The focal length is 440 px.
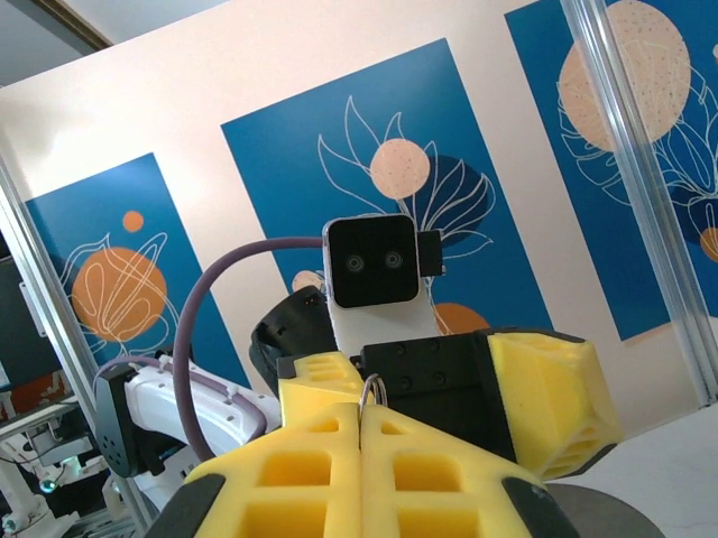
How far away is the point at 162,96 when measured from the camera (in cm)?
73.5

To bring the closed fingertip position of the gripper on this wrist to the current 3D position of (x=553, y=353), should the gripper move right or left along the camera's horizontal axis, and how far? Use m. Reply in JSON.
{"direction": "right", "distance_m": 0.062}

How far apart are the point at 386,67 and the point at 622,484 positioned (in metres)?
0.753

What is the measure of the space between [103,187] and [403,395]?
734 millimetres

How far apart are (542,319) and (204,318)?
0.594 m

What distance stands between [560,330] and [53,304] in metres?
0.868

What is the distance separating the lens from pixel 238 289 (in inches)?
29.95

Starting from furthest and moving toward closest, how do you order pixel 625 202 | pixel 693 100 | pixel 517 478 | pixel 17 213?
pixel 625 202, pixel 17 213, pixel 693 100, pixel 517 478

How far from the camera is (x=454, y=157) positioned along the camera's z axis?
76.2 cm

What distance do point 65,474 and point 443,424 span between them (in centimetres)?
130.4

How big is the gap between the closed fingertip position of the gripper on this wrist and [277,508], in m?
0.037

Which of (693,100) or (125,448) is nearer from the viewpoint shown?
(125,448)

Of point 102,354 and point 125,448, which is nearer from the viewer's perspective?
point 125,448

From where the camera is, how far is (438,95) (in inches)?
29.69

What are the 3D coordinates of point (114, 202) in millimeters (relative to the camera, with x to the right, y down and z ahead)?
(-409, -113, 740)

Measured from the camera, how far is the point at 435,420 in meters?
0.187

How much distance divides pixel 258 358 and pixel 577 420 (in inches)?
8.61

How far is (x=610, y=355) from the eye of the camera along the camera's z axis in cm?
79.1

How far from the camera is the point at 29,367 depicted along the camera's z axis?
31.87 inches

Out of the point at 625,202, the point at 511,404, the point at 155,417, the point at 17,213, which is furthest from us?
the point at 625,202

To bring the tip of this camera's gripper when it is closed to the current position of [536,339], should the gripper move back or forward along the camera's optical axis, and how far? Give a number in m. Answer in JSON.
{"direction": "forward", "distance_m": 0.075}

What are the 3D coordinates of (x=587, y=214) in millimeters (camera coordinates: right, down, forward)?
(408, -96, 775)

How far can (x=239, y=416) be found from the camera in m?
0.349

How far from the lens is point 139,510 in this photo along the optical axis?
68.6 cm

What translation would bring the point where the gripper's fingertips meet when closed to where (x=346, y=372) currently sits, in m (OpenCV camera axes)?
(-0.005, 0.000, 0.047)

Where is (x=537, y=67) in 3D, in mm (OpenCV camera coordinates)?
(313, -348, 755)
